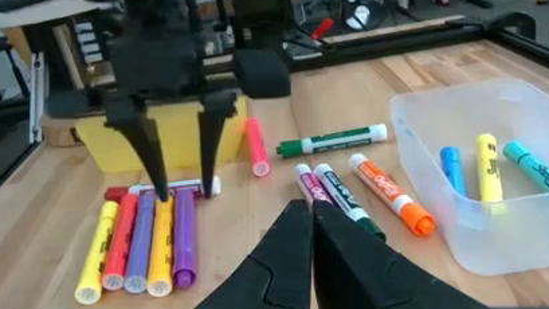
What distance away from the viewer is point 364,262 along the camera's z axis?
0.239 feet

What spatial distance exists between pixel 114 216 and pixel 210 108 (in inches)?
6.37

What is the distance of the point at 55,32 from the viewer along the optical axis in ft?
2.099

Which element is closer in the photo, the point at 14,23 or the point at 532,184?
the point at 532,184

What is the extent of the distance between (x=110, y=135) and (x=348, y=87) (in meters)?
0.339

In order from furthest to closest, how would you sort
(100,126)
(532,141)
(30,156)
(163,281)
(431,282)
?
(30,156) > (100,126) > (532,141) > (163,281) > (431,282)

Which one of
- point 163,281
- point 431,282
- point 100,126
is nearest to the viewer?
point 431,282

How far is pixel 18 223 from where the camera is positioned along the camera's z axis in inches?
17.82

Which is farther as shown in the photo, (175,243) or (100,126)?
(100,126)

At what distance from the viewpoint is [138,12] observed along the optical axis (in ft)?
1.021

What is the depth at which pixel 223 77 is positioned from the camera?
338mm

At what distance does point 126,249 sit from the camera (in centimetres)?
36.4

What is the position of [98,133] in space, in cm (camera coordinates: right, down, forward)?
(-19.7, -2.3, 49.2)

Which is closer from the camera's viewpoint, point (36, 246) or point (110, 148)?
point (36, 246)

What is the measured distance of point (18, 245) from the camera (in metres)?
0.416

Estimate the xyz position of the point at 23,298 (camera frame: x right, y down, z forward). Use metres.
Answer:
(-0.199, 0.114, 0.346)

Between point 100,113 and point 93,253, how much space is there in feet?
0.379

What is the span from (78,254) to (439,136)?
0.356 meters

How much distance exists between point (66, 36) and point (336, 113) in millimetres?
414

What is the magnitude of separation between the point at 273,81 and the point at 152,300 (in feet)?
0.606

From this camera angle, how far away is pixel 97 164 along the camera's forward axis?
0.518 meters

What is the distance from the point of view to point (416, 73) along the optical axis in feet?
2.152

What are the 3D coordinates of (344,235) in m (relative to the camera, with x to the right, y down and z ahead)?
(0.013, 0.016, 0.085)
